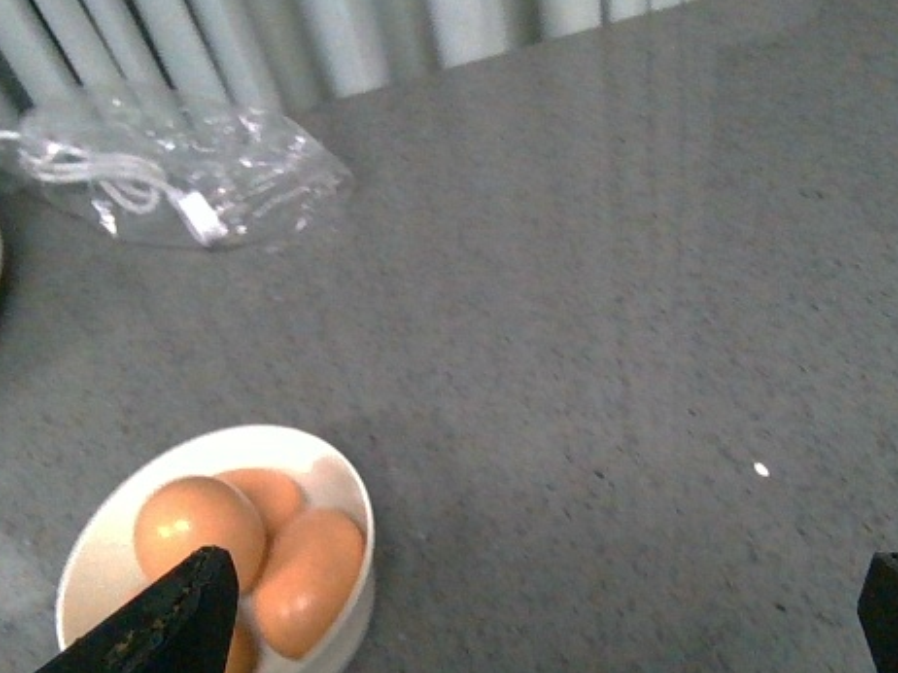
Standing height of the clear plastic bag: 5.4 cm.
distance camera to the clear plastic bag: 50.7 cm.
